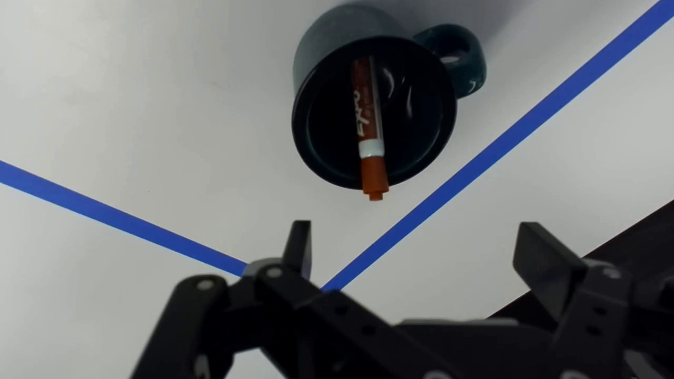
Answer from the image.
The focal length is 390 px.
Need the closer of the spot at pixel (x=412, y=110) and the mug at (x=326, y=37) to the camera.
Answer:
The mug at (x=326, y=37).
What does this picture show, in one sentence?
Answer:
It shows a black gripper near a dark mug with a marker in it, on a white surface marked with blue tape.
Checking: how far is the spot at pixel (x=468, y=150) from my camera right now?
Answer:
Around 37.7 cm.
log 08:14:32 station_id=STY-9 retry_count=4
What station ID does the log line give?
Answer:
The station ID is STY-9.
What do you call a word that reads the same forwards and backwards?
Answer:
A palindrome
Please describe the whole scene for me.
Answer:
A dark teal mug lies on its side on a white surface, with an orange-brown Expo marker resting in its opening. Two strips of blue tape run across the surface and slant towards each other. The black fingers of a gripper reach in from the bottom of the view.
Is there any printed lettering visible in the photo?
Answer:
Yes, there is.
